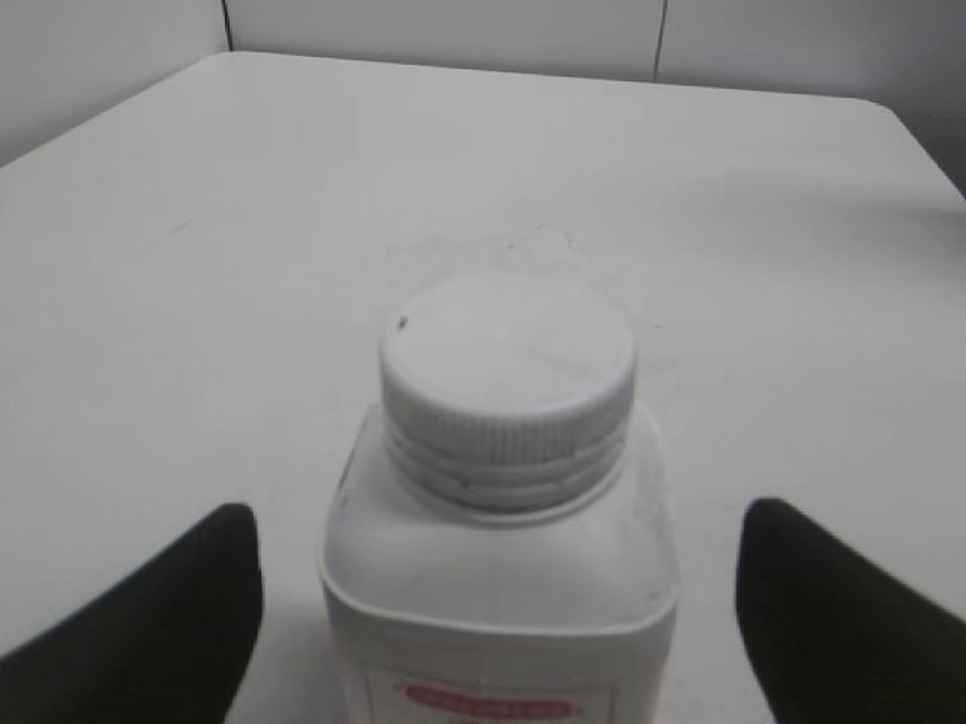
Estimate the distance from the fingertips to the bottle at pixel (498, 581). about 0.5 inches
